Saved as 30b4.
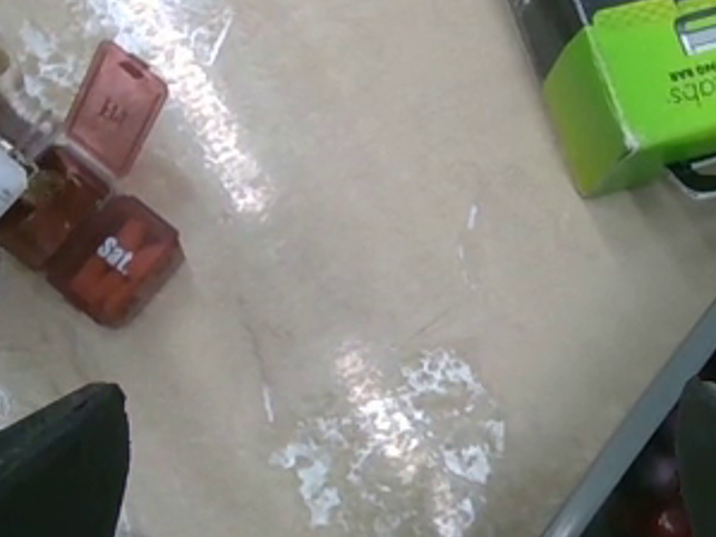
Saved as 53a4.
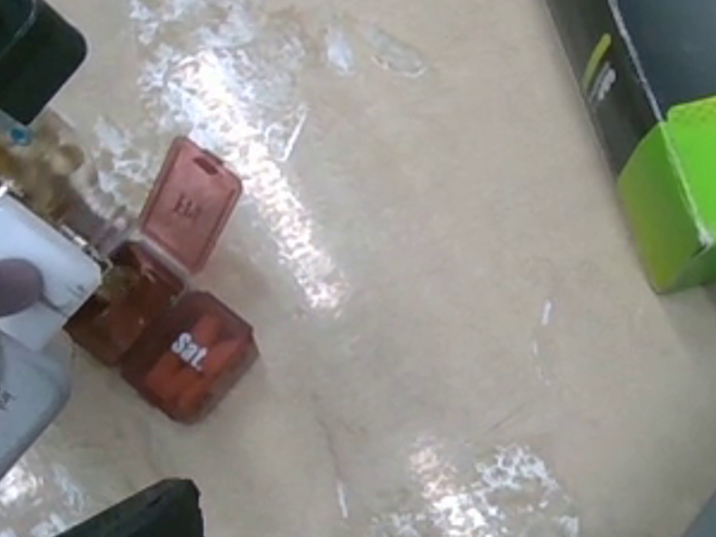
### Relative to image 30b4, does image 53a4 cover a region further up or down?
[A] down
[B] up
B

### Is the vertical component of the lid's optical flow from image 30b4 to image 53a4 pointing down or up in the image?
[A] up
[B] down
B

